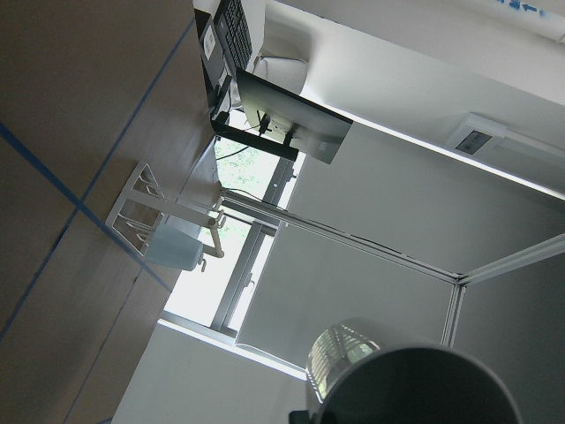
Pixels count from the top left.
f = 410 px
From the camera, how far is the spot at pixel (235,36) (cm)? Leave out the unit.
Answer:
127.9
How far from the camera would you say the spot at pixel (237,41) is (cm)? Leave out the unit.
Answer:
132.5
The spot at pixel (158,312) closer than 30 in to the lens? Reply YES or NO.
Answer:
NO
